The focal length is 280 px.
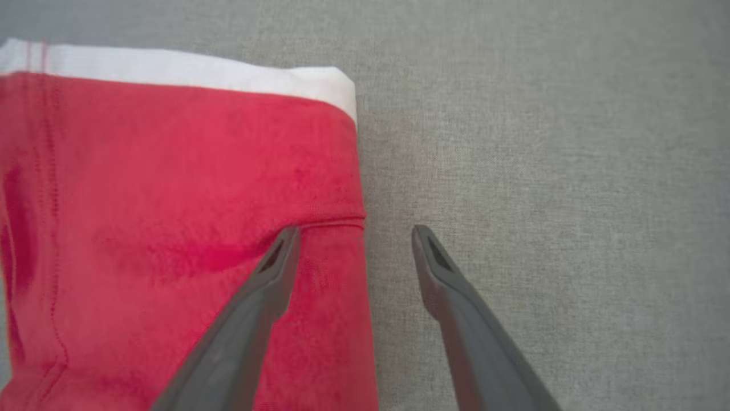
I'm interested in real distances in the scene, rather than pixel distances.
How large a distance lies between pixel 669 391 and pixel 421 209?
127 millimetres

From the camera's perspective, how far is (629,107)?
0.417ft

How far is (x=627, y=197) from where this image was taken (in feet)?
0.393

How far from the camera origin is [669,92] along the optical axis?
0.127 metres

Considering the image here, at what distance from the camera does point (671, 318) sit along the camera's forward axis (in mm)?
111

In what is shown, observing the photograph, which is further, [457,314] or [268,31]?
[268,31]

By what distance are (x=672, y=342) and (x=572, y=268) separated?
5.1 centimetres

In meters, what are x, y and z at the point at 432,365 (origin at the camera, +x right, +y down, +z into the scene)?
(0.028, 0.058, 0.118)

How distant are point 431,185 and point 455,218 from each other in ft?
0.062

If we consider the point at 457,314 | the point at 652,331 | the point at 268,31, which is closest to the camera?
the point at 457,314

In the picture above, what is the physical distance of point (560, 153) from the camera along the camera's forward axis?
4.96 inches

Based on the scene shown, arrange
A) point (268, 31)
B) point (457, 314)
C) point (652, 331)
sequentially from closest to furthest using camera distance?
point (457, 314) → point (652, 331) → point (268, 31)

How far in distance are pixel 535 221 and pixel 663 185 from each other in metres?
0.061

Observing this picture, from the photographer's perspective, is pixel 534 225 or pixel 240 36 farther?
pixel 240 36

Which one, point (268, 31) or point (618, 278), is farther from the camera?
point (268, 31)

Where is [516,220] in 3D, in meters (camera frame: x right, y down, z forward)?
(0.066, -0.003, 0.123)

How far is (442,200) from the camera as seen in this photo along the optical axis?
0.128 meters

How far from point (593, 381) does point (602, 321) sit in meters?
0.025

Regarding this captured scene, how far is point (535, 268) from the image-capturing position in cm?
11.9

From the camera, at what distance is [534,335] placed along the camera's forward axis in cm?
11.5

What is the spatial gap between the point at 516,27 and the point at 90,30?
0.855 ft

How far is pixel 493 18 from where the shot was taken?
0.476 ft

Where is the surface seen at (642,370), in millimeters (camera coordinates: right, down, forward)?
(114, 59, 109)
